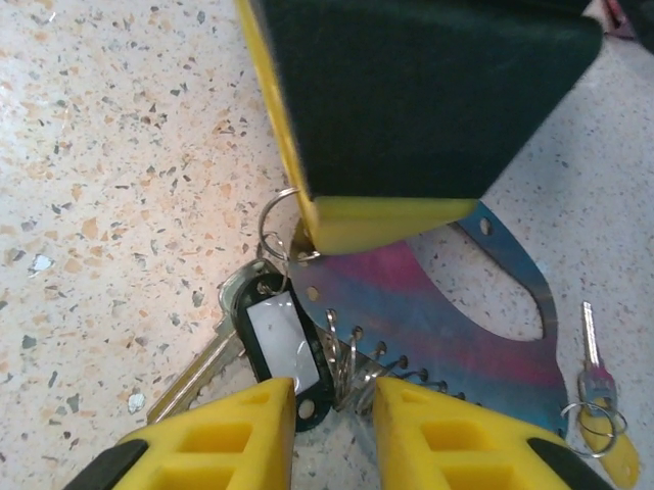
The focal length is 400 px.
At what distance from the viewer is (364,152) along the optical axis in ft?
0.215

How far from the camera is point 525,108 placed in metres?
0.067

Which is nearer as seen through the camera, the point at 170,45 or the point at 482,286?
the point at 170,45

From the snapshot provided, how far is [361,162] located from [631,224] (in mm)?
240

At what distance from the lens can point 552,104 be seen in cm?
6.8

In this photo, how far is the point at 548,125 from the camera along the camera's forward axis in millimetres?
211

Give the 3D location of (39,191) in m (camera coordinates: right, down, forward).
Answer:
(-0.073, -0.015, 0.099)

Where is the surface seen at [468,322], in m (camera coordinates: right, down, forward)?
(0.054, 0.028, 0.155)

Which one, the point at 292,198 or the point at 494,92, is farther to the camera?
the point at 292,198

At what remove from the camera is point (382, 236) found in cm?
8.7

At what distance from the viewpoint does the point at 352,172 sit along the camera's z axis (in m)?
0.068

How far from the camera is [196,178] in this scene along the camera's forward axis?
0.119 metres

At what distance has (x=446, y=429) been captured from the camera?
71 millimetres

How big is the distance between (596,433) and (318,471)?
14.1 centimetres

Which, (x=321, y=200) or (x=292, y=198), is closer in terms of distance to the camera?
(x=321, y=200)

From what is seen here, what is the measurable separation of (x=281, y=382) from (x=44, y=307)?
0.061 m

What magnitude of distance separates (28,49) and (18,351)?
7.7cm

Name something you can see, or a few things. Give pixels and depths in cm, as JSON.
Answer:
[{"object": "silver key", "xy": [195, 377], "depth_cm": 10.9}, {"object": "yellow-headed key", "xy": [593, 381], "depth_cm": 18.7}, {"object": "black tag", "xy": [274, 342], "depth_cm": 11.3}]
